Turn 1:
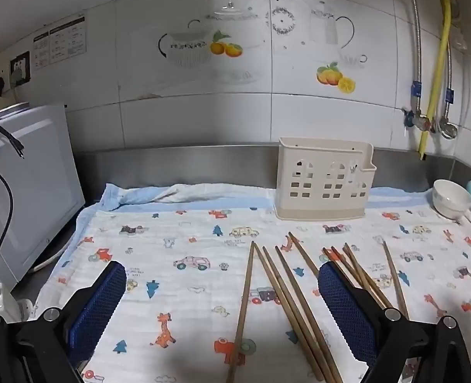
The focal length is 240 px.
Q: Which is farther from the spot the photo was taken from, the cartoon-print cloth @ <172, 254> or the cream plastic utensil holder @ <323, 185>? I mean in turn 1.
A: cream plastic utensil holder
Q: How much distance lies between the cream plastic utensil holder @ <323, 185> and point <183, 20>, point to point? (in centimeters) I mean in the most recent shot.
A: 43.0
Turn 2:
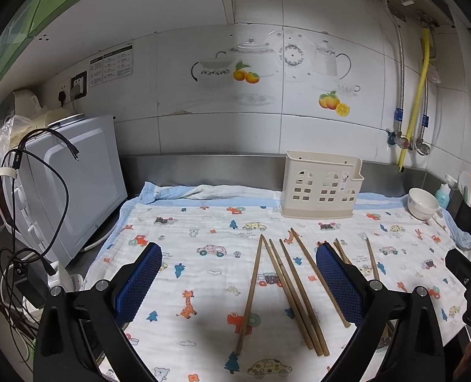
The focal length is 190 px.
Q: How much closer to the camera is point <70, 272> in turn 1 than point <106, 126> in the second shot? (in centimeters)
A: 8.0
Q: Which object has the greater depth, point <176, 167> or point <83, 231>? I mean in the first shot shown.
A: point <176, 167>
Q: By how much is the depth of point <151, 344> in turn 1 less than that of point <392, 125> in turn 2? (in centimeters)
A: 22.3
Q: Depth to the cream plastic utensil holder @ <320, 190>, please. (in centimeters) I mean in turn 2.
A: 39.3
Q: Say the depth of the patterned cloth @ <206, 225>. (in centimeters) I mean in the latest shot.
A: 40.9
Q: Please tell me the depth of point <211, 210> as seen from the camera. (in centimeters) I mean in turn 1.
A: 47.3
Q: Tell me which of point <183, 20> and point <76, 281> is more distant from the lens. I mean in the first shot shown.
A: point <183, 20>
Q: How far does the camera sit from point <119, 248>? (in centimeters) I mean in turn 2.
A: 32.6
